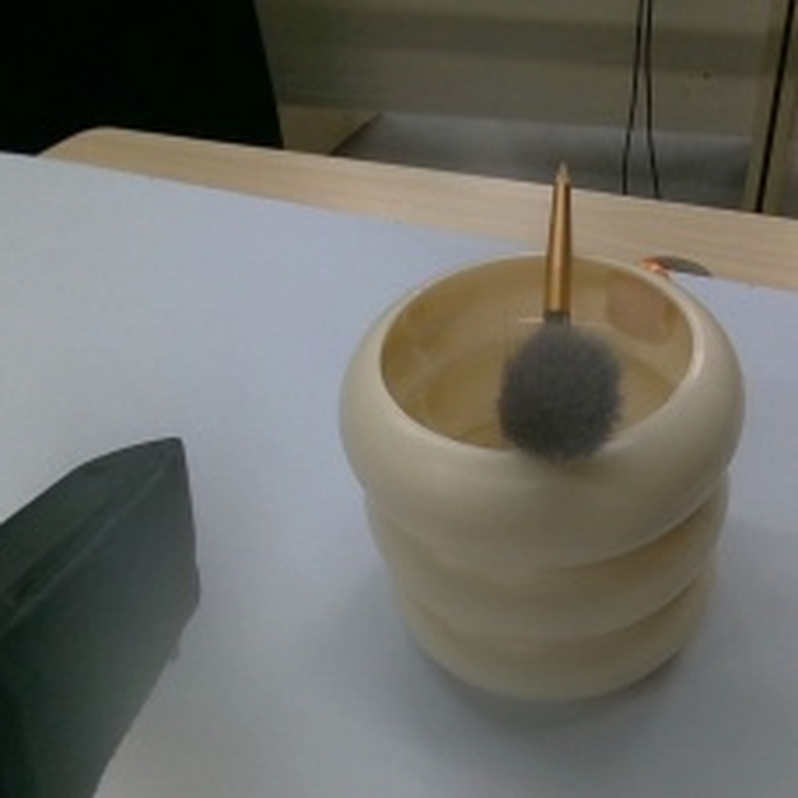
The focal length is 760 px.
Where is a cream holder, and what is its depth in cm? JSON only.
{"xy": [544, 554], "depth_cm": 17.0}
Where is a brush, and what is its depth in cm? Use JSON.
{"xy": [561, 376], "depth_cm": 14.0}
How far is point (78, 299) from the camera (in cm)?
41.8
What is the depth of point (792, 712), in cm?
21.5
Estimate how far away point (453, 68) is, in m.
1.546
